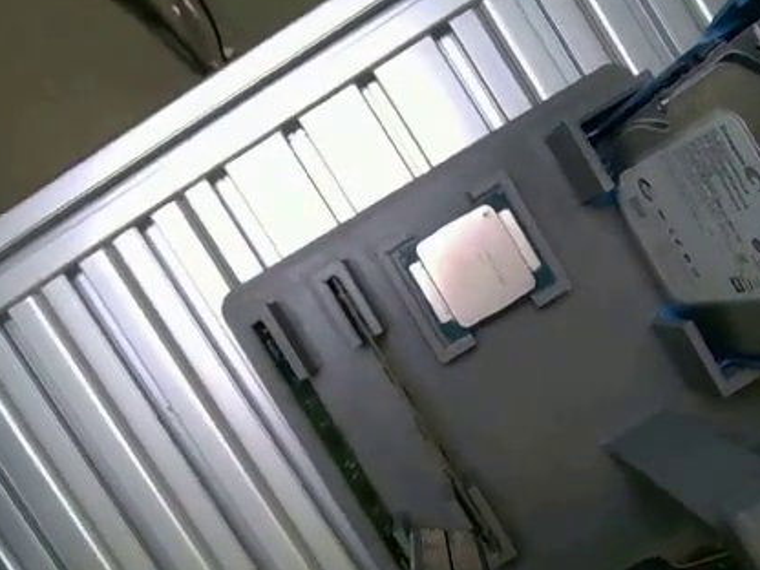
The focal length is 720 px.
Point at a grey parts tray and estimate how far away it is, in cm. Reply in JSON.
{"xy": [401, 397], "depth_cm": 32.0}
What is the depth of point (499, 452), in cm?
32.1
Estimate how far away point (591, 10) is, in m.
0.319
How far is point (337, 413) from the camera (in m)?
0.322
